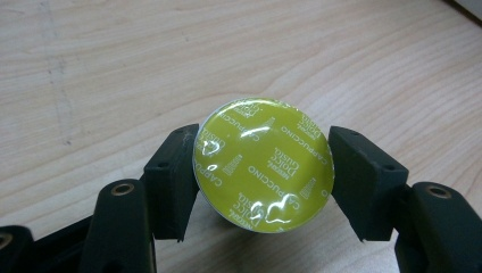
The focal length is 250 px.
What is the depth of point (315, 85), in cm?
16.5
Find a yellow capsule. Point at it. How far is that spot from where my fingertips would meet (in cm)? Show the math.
Where the fingertips would meet: pixel (263, 150), depth: about 11.2 cm
Yellow capsule: pixel (263, 164), depth: about 7.9 cm
Ahead = object depth - fingertip depth = 7.9 - 11.2 = -3.3 cm
Right of the fingertips: about -0.3 cm
Down from the fingertips: about 0.2 cm
Straight-line distance = sqrt(ahead^2 + right^2 + down^2) = sqrt((-3.3)^2 + (-0.3)^2 + 0.2^2) = 3.3 cm
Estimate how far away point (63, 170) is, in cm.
13.6
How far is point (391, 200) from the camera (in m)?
0.07
